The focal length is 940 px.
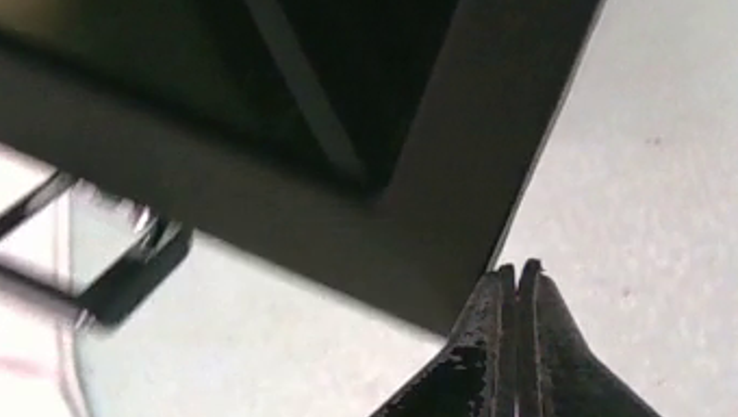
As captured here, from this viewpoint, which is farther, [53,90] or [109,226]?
[109,226]

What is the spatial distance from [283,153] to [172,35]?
0.024 meters

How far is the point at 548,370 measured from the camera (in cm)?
10.1

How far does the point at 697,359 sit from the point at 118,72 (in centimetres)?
16.9

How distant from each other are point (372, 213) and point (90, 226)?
16.6 cm

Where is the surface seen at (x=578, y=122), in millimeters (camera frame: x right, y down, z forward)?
(52, -21, 227)

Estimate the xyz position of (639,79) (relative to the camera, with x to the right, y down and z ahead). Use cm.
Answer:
(6.5, -3.1, 21.7)

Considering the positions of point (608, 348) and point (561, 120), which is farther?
point (608, 348)

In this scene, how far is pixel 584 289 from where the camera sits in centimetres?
24.5

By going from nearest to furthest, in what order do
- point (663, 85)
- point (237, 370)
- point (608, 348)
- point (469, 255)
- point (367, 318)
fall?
point (469, 255)
point (663, 85)
point (608, 348)
point (367, 318)
point (237, 370)

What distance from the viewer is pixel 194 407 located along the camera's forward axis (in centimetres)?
30.6

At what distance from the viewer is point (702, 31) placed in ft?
0.682

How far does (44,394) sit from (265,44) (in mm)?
207

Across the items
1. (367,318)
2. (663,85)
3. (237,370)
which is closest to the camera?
(663,85)

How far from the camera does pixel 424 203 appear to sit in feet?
0.462

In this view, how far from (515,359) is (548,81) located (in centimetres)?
4.2

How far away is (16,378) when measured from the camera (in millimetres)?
313

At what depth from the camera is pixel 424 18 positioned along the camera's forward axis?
13.0 centimetres

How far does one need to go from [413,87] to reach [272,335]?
163 mm

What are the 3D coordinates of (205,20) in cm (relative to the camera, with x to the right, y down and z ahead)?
(-2.3, -2.8, 14.3)

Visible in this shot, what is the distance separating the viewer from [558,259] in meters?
0.244

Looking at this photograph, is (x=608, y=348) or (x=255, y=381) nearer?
(x=608, y=348)

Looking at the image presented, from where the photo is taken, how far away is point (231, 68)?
143mm
